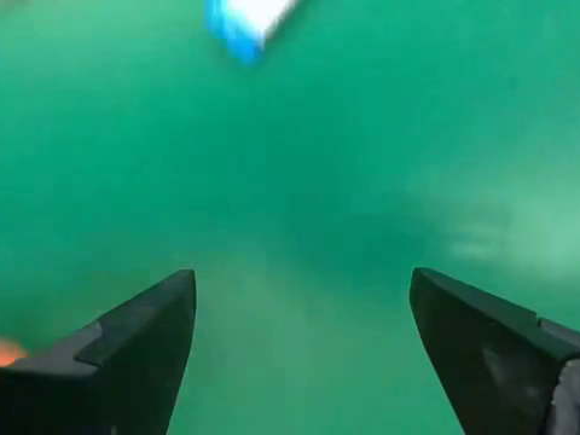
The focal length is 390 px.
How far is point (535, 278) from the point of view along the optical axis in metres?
0.181

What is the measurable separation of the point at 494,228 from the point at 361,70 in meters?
0.098

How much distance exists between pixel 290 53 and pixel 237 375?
0.173 meters

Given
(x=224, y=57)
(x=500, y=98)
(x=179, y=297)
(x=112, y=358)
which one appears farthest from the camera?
(x=224, y=57)

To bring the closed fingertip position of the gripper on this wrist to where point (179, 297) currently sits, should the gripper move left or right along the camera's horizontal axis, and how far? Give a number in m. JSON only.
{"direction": "left", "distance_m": 0.031}

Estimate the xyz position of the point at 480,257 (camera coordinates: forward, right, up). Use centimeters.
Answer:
(18.6, 8.8, -1.9)

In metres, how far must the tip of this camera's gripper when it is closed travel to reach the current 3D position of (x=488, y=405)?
0.049

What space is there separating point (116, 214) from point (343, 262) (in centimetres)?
13.3

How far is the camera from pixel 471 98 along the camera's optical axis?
185 mm

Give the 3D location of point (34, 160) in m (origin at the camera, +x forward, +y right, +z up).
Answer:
(0.237, -0.160, 0.036)

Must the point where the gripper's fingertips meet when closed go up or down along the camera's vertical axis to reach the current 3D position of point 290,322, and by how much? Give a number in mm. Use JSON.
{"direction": "down", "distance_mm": 36}

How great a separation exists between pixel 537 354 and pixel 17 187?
0.914 ft

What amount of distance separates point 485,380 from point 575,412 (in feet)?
0.065

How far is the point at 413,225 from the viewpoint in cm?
19.2

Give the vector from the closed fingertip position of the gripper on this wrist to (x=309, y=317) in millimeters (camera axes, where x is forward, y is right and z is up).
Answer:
(94, 4, -32)

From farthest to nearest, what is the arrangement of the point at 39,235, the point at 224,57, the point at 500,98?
1. the point at 39,235
2. the point at 224,57
3. the point at 500,98

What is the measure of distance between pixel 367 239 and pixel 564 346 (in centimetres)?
13.1

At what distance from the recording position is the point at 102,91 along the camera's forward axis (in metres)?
0.226

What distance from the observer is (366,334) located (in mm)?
197

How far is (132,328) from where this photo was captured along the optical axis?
0.230 ft

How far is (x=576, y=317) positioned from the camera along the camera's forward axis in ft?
0.584

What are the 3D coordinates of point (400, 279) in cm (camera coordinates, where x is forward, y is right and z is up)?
(19.4, 5.4, -3.0)

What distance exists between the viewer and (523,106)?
0.180 m

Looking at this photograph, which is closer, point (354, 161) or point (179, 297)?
point (179, 297)

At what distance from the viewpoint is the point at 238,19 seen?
0.197 m

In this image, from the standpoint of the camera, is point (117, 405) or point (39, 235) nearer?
point (117, 405)

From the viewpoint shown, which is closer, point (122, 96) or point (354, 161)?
point (354, 161)
